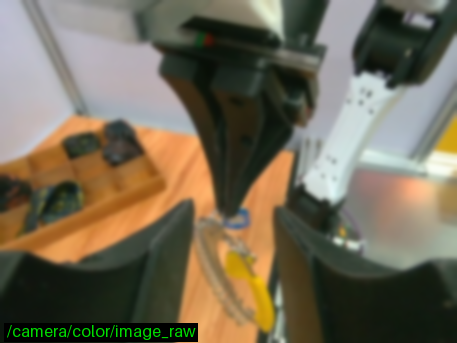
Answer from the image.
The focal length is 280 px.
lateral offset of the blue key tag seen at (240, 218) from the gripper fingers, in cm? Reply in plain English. Laterally, the blue key tag seen at (240, 218) lies away from the gripper tips by 0.6 cm right.
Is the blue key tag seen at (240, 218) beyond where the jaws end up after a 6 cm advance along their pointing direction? no
